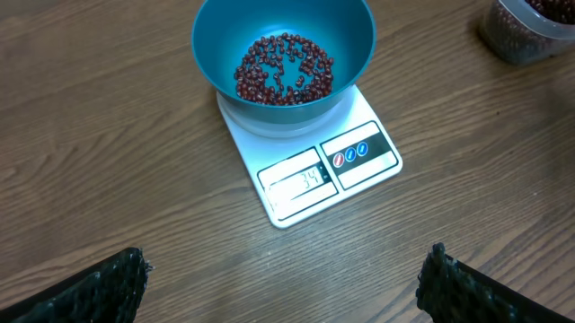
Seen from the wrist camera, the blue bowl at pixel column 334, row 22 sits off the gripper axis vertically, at 69 millimeters up.
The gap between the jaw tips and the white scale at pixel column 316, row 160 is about 214 millimeters.
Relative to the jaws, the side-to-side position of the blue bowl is 50 millimeters right.
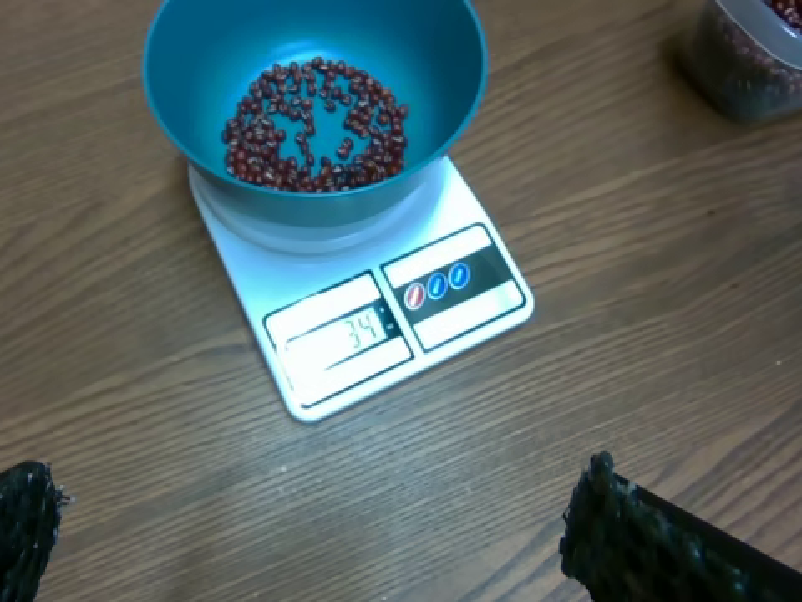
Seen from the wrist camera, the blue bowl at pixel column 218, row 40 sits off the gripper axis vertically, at 70 millimeters up.
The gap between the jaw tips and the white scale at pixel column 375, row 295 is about 213 millimeters.
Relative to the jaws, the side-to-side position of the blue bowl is 59 millimeters left.
